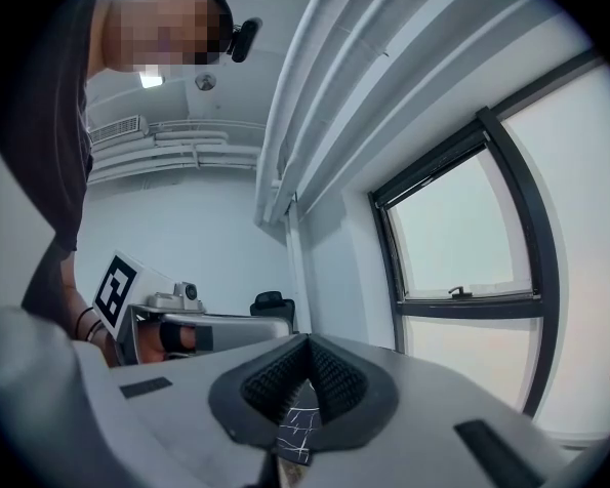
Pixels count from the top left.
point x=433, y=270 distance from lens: 30.4 in
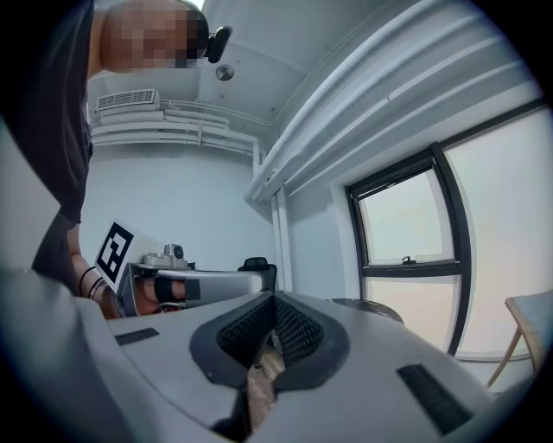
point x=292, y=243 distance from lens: 68.4 in
